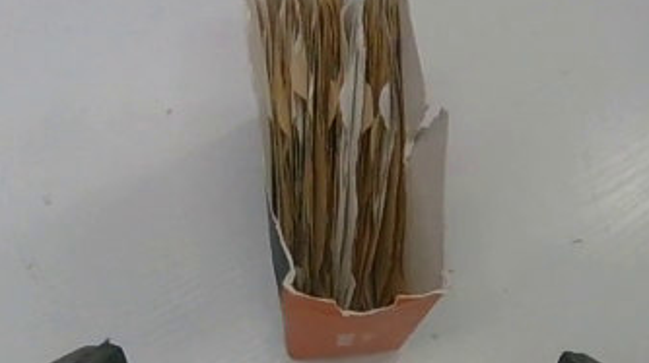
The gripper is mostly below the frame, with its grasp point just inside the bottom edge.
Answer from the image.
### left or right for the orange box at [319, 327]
Left

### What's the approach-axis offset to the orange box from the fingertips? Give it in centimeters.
7.6 cm

